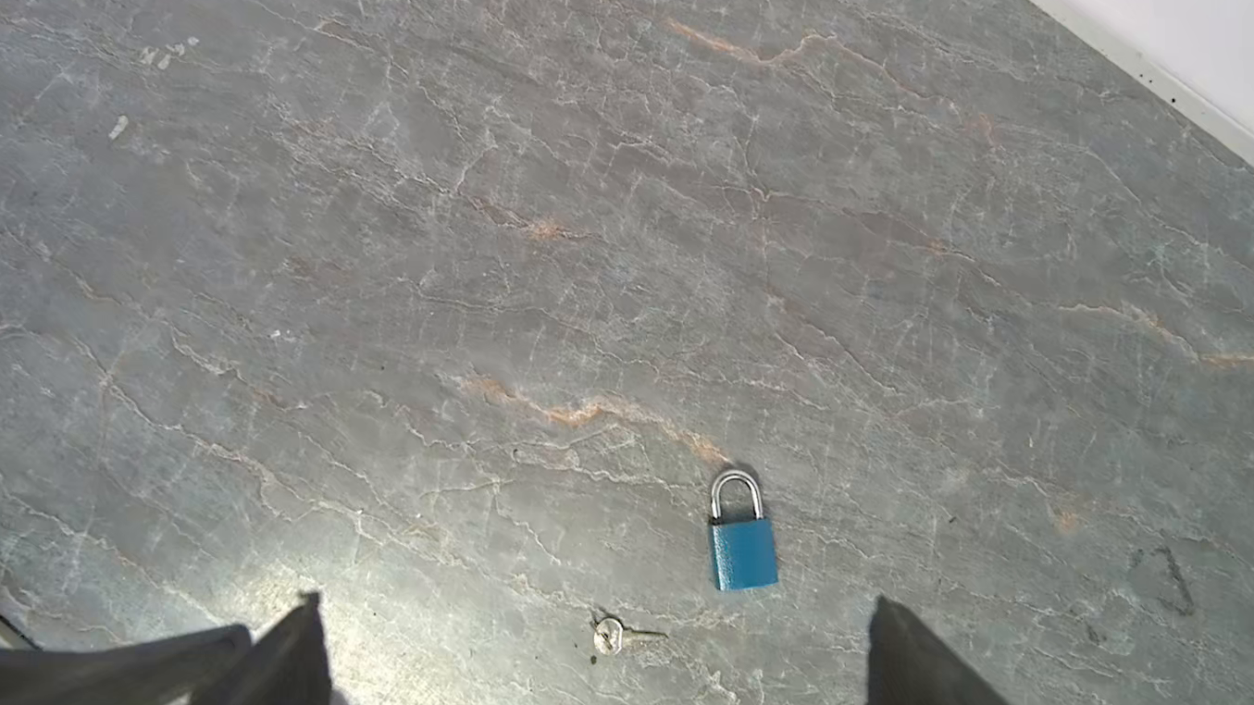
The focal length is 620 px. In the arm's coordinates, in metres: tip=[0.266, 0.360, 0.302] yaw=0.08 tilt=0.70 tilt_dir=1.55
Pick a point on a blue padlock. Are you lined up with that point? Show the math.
Blue padlock: at (742, 554)
Going straight down, the gripper lands at: (547, 491)
Error right in the picture ~ 0.115 m
Error up in the picture ~ -0.033 m
Picture right, in the arm's axes = (cos(yaw), sin(yaw)) = (cos(0.08), sin(0.08)) = (0.997, 0.080)
Picture up, in the arm's axes = (-sin(yaw), cos(yaw)) = (-0.080, 0.997)
Move = error right * picture right + error up * picture up = 0.115 * (0.997, 0.080) + (-0.033) * (-0.080, 0.997) = (0.117, -0.024) m
Target = tip + move = (0.266, 0.360) + (0.117, -0.024) = (0.383, 0.336) m
Distance to move = sqrt(0.117**2 + (-0.024)**2) = 0.119 m
Lined up (within 0.02 m)? 0.119 >= 0.02, so no
